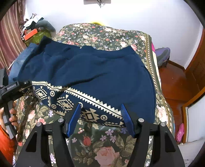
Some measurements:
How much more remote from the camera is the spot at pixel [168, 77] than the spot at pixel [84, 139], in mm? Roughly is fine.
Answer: 841 mm
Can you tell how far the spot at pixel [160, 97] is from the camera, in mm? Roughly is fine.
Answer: 220 mm
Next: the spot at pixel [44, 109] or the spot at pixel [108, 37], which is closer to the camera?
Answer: the spot at pixel [44, 109]
